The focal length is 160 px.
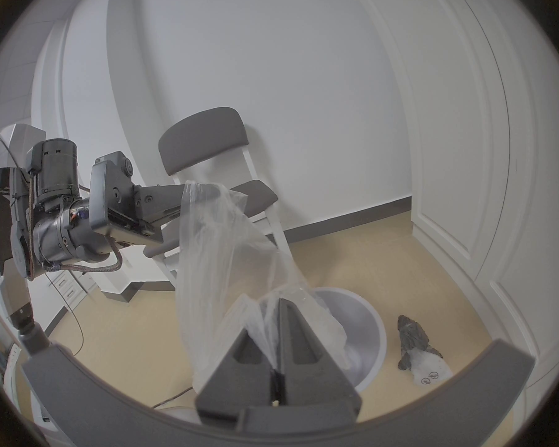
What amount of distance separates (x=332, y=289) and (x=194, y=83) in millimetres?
1017

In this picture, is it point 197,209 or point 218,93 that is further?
point 218,93

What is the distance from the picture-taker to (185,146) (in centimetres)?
56.3

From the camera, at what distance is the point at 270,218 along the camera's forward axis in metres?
0.39

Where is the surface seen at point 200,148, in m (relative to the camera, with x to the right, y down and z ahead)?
(-0.327, -0.308, 0.578)

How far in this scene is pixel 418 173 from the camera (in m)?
0.47

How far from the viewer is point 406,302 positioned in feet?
1.37

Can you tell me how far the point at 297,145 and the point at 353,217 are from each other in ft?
1.63

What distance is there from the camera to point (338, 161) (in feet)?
2.38

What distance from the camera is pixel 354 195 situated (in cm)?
80.1

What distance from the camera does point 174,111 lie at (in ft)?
2.07

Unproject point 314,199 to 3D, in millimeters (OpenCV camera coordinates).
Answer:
(187, -128, 829)

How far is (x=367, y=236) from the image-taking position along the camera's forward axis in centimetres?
77.7

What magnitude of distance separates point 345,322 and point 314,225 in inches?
23.79

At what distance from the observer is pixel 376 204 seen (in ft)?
2.67

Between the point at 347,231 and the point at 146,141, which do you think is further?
the point at 347,231

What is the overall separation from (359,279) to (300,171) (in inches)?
21.85

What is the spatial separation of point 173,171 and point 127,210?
638 mm

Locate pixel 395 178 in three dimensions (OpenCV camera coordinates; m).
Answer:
(0.627, -0.236, 0.737)

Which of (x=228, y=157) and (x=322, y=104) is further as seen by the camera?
(x=228, y=157)

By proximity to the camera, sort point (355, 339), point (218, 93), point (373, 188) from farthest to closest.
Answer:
point (373, 188) > point (218, 93) > point (355, 339)

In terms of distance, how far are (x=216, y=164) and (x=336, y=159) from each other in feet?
2.00

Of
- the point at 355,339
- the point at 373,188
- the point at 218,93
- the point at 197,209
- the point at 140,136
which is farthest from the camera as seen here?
the point at 373,188
